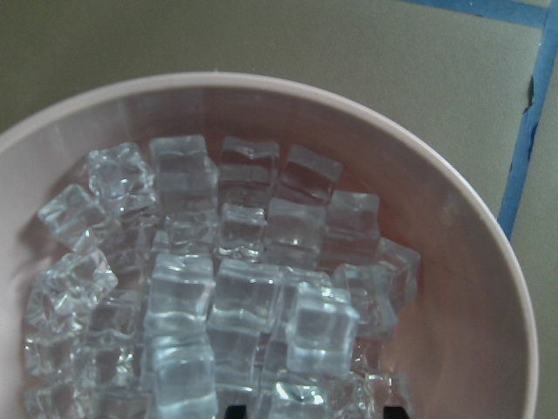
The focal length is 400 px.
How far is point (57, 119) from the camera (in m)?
0.10
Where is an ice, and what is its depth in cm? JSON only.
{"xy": [309, 178], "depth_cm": 16.1}
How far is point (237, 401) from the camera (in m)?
0.16
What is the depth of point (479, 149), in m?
0.21
